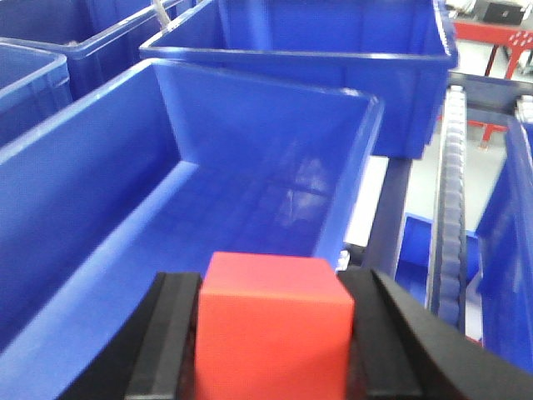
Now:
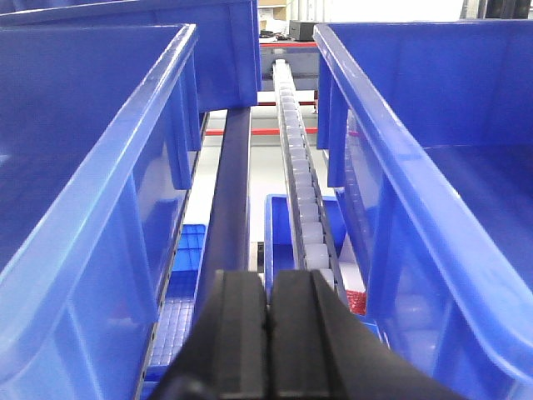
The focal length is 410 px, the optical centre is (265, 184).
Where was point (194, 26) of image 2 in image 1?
[383, 104]
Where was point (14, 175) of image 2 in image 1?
[201, 189]
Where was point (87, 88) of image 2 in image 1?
[271, 131]
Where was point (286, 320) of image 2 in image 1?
on the gripper
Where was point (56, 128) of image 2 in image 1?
[238, 155]
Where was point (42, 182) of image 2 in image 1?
[221, 204]
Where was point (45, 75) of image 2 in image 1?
[241, 114]
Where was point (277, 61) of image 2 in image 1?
[453, 87]
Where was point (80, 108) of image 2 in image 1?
[261, 145]
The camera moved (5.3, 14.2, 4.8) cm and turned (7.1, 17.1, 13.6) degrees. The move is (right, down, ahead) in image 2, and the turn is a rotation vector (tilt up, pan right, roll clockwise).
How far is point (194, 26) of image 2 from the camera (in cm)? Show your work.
Match in image 1: (383, 104)
Lens distortion: small
Corrected for the turn = (383, 104) rotated by (-7.1, -17.1, -13.6) degrees = (243, 147)
Shift in y = 147 - 26 = 121 px
Pixels from centre = 147 - 184 = -37 px
Depth = (focal length · move down - pixels from centre · move ahead) / shift = (410 · 14.2 - (-37) · 4.8) / 121 = (5822 - (-177.6)) / 121 = 5999.6 / 121 = 49.6 cm
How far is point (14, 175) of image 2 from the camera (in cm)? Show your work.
Match in image 1: (201, 189)
Lens distortion: small
Corrected for the turn = (201, 189) rotated by (-7.1, -17.1, -13.6) degrees = (75, 275)
Shift in y = 275 - 175 = 100 px
Pixels from centre = 275 - 184 = 91 px
Depth = (focal length · move down - pixels from centre · move ahead) / shift = (410 · 14.2 - 91 · 4.8) / 100 = (5822 - 436.8) / 100 = 5385.2 / 100 = 53.9 cm
